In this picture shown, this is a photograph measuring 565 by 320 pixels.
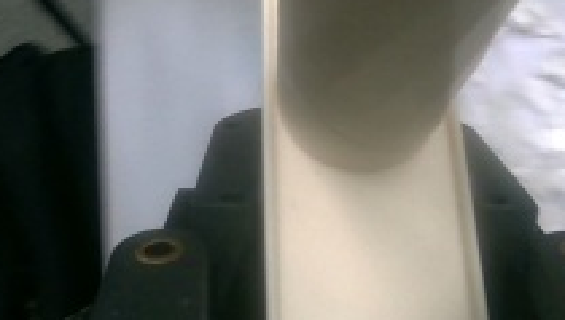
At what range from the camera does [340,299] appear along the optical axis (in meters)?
0.074

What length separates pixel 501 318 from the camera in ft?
0.249

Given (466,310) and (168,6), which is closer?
(466,310)

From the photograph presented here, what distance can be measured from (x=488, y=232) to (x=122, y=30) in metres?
0.232

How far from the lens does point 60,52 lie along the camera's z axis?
1.185ft

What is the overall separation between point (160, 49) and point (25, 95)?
10.2 centimetres

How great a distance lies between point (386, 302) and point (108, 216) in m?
0.168

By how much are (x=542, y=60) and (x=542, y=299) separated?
0.219 m

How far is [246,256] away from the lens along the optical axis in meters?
0.079

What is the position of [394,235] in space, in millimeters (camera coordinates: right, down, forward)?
(15, 10, 78)

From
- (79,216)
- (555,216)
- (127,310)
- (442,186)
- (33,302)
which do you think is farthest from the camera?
(79,216)

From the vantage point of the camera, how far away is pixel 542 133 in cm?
23.7

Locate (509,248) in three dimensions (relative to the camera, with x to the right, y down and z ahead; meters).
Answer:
(0.031, 0.012, 0.079)

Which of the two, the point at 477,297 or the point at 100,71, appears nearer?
the point at 477,297

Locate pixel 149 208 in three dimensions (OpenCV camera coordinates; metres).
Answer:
(-0.050, 0.018, 0.224)

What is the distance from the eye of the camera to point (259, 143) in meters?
0.096

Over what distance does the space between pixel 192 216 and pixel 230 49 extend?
0.196 metres

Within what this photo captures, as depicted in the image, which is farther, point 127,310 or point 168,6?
point 168,6

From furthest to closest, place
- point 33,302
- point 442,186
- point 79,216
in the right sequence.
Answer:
1. point 79,216
2. point 33,302
3. point 442,186

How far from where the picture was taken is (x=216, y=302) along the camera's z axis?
0.244ft

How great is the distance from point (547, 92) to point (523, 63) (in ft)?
0.059

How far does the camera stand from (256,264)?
79 mm

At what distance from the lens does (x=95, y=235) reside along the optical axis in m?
0.280
